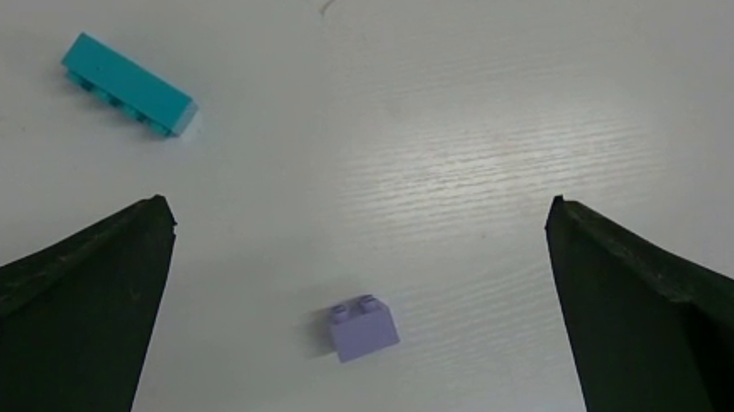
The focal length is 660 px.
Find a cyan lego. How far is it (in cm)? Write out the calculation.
Location: (99, 69)
Endpoints: (69, 51), (186, 123)
Apparent span = √((186 - 69)² + (123 - 51)²) = 137 px
Real span ≈ 6.6 cm
Depth = focal length × real span / apparent span = 660 × 6.6 / 137 = 31.8 cm
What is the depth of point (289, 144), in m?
0.365
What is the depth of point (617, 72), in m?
0.406
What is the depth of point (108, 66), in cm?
32.5
